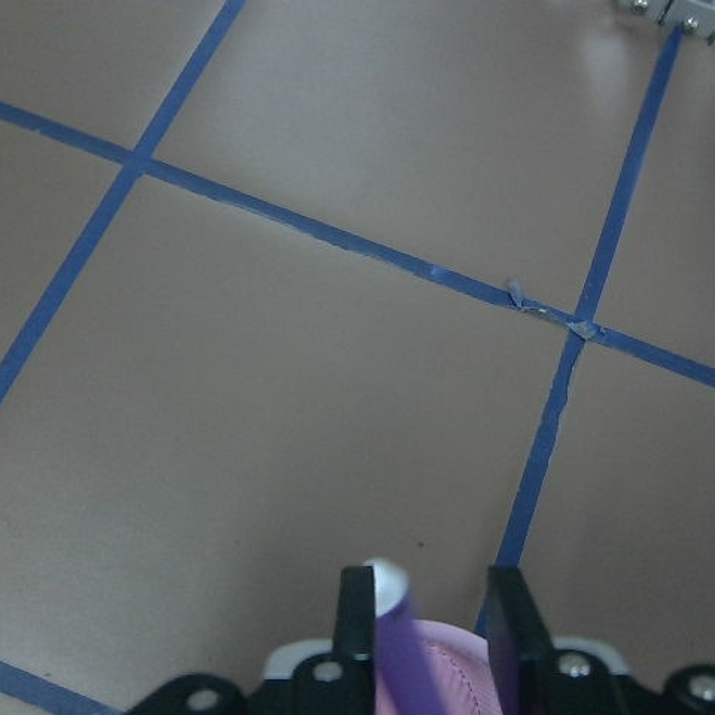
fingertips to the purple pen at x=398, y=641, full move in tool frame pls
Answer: 6 mm left; 36 mm down; 51 mm forward.
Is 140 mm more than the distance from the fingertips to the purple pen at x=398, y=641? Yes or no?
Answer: Yes.
